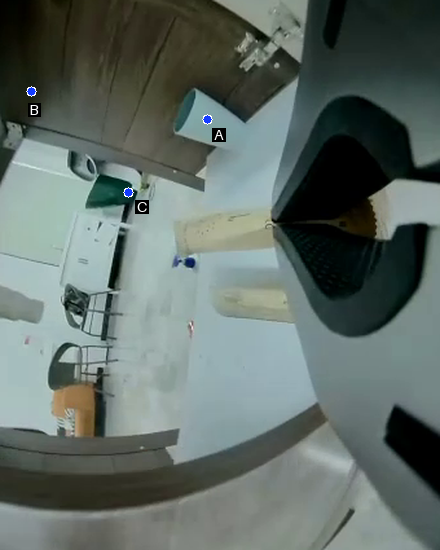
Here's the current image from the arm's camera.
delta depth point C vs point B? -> ~2.209 m
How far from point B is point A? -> ~0.365 m
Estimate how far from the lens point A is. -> ~0.242 m
